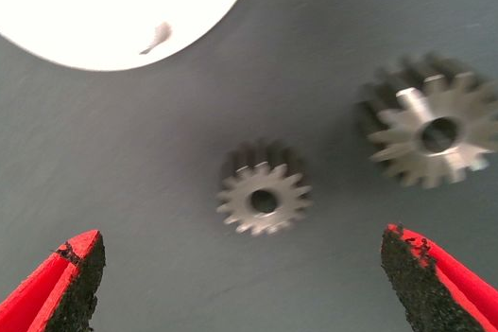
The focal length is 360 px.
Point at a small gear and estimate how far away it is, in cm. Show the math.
Location: (265, 196)
Opposite edges: (262, 232), (267, 144)
Span in pixels = √((267 − 262)² + (232 − 144)²) = 88 px
Real span ≈ 4.3 cm
Depth = focal length × real span ÷ span in pixels = 360 × 4.3 ÷ 88 = 17.6 cm
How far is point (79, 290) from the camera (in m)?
0.080
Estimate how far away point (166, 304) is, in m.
0.248
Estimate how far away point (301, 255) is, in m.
0.216
